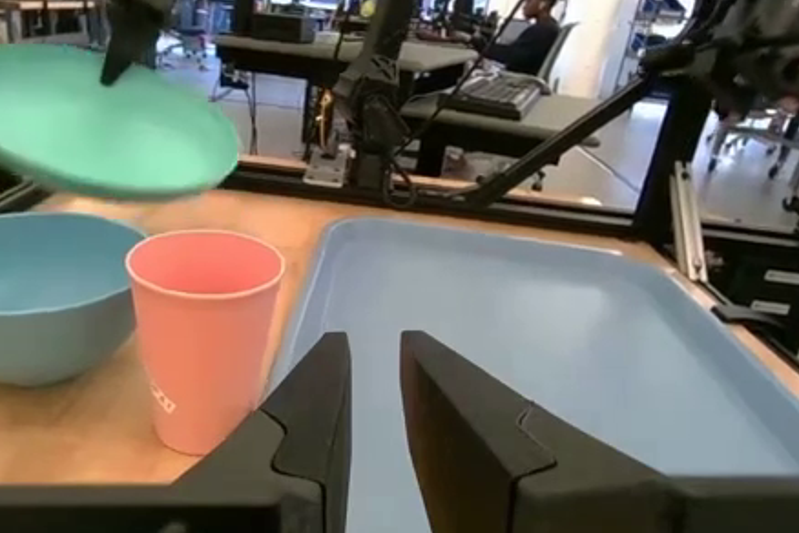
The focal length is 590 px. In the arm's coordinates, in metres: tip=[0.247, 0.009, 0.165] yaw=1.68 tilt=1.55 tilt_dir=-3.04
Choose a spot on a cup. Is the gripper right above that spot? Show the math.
Cup: pixel (207, 271)
Where the gripper would land: below the picture
Error right in the picture ≈ -0.063 m
Error up in the picture ≈ 0.221 m
Picture right, in the arm's axes = (cos(yaw), sin(yaw)) = (cos(1.68), sin(1.68)) = (-0.109, 0.994)
Picture up, in the arm's axes = (-sin(yaw), cos(yaw)) = (-0.994, -0.109)
Move = error right * picture right + error up * picture up = -0.063 * (-0.109, 0.994) + 0.221 * (-0.994, -0.109) = (-0.213, -0.087) m
New position = tip + move = (0.247, 0.009) + (-0.213, -0.087) = (0.034, -0.078) m
Distance to move = sqrt((-0.213)^2 + (-0.087)^2) = 0.230 m
Lined up (within 0.02 m)? 0.230 >= 0.02, so no
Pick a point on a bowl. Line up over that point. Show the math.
Bowl: pixel (11, 280)
Where the gripper would land: below the picture
Error right in the picture ≈ -0.214 m
Error up in the picture ≈ 0.291 m
Picture right, in the arm's axes = (cos(yaw), sin(yaw)) = (cos(1.68), sin(1.68)) = (-0.109, 0.994)
Picture up, in the arm's axes = (-sin(yaw), cos(yaw)) = (-0.994, -0.109)
Move = error right * picture right + error up * picture up = -0.214 * (-0.109, 0.994) + 0.291 * (-0.994, -0.109) = (-0.266, -0.244) m
New position = tip + move = (0.247, 0.009) + (-0.266, -0.244) = (-0.019, -0.235) m
Distance to move = sqrt((-0.266)^2 + (-0.244)^2) = 0.361 m
Already lined up (within 0.02 m)? 0.361 >= 0.02, so no
